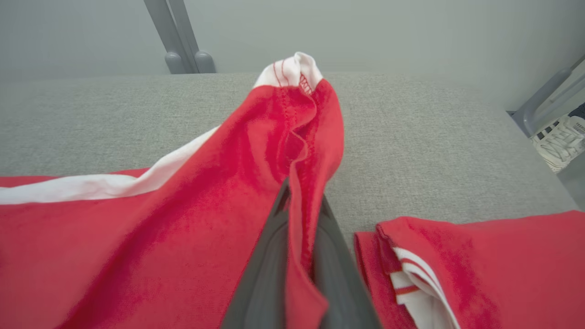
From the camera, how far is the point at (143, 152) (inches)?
7.5 in, roughly.
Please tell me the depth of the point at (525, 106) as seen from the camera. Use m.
I'd estimate 0.652 m.
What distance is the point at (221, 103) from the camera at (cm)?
About 23.4 cm.
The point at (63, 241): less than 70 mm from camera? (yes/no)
No.
